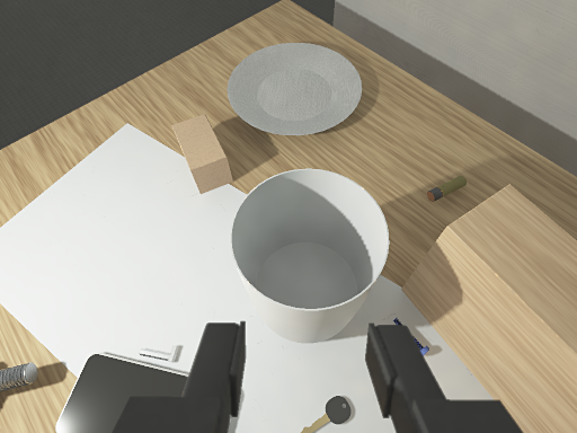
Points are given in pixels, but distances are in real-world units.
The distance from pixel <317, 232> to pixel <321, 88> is 26.2 cm.
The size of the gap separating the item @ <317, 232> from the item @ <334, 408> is 5.1 cm.
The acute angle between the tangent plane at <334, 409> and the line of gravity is 90°.
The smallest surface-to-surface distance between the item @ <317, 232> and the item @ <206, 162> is 11.4 cm.
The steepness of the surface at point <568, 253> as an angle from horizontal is 0°.
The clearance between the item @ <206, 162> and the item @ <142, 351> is 18.6 cm.
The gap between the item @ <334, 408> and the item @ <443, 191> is 25.1 cm.
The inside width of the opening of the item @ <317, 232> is 12.0 cm.
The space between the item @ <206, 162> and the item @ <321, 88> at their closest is 4.6 cm.
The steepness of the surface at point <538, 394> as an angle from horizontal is 90°.
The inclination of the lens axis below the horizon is 60°.
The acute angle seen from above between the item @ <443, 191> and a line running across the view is 28°.
